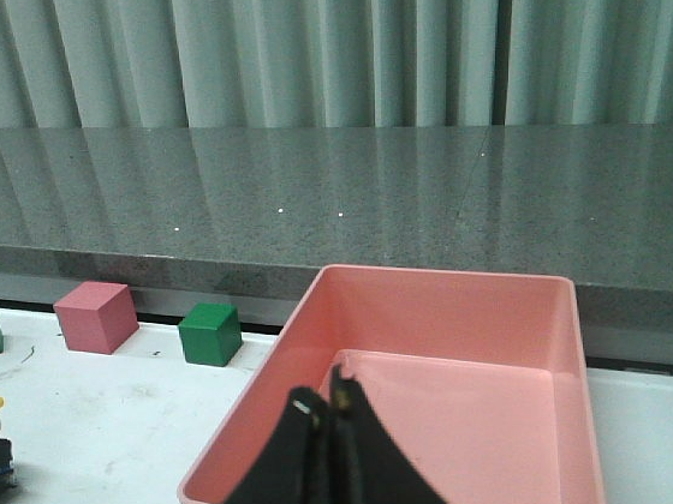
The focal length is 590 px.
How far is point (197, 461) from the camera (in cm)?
37.7
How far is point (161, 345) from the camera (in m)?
0.695
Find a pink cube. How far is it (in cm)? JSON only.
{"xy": [96, 312], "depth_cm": 66.0}
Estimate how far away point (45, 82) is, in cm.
142.1
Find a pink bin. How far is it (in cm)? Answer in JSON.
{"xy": [465, 359], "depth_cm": 60.5}
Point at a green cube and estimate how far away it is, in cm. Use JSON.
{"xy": [212, 336], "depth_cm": 62.5}
